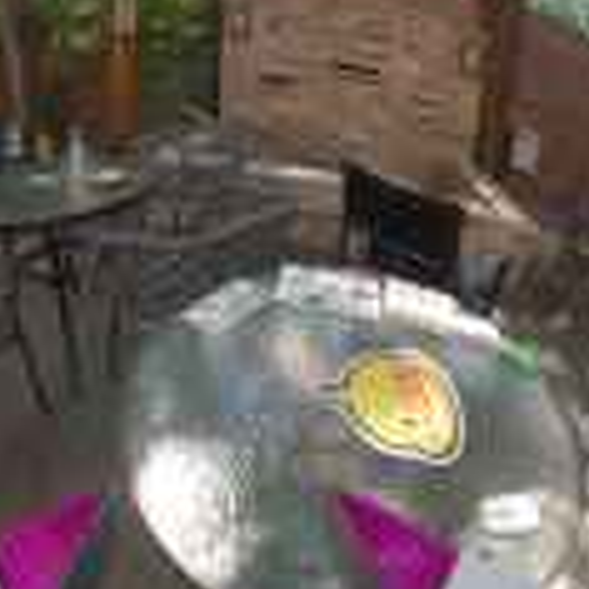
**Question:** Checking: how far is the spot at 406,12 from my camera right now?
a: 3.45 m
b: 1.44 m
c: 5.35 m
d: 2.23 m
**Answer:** a: 3.45 m

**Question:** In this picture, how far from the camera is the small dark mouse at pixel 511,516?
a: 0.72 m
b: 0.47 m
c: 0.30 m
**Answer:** b: 0.47 m

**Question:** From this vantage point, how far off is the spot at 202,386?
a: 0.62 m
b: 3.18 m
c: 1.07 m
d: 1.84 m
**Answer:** a: 0.62 m

